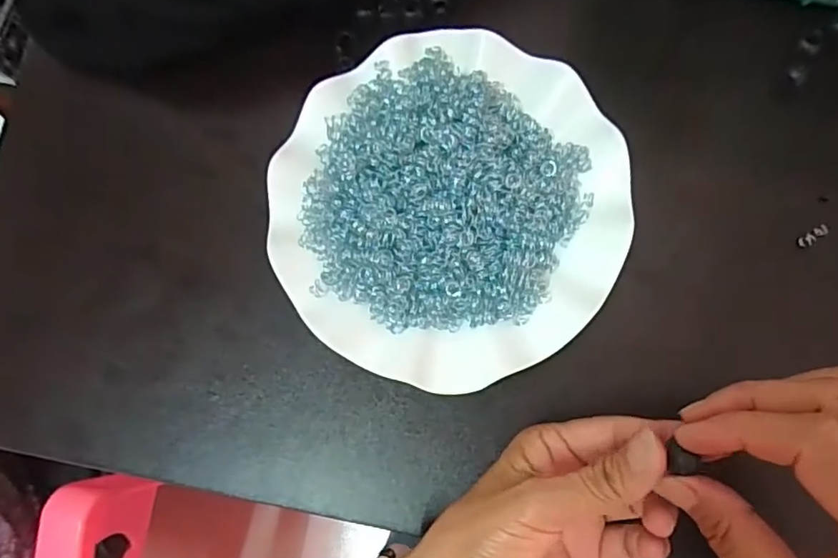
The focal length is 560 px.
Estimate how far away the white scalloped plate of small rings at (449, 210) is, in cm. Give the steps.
Endpoints: (267, 210), (633, 210)
Actual size: about 19.4 cm
Apparent size = 633 - 267 = 366 px
Distance from the camera = focal length * actual size / apparent size = 560 * 19.4 / 366 = 29.7 cm
